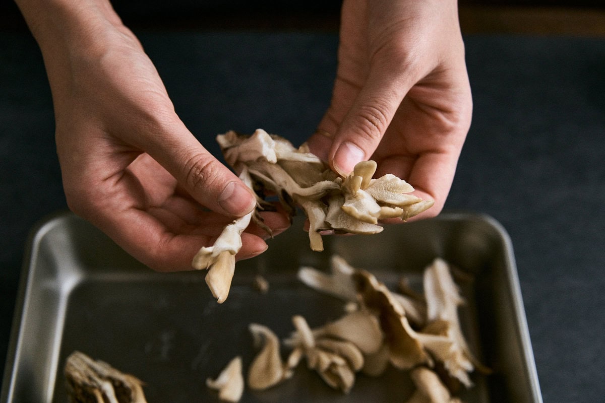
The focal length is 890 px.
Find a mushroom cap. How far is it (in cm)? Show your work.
Position in the image: (391, 322)
Edges: (360, 270), (417, 364)
Apparent size = √((417 − 360)² + (364 − 270)²) = 110 px
Actual size ≈ 5.9 cm
Depth = focal length × actual size / apparent size = 890 × 5.9 / 110 = 47.7 cm
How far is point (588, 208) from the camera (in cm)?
58.3
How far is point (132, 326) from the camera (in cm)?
51.7
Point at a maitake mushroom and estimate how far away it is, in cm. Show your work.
Position in the image: (304, 194)
Edges: (193, 258), (408, 184)
Apparent size = √((408 − 193)² + (258 − 184)²) = 227 px
Actual size ≈ 9.9 cm
Depth = focal length × actual size / apparent size = 890 × 9.9 / 227 = 38.8 cm
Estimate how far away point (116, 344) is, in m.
0.509
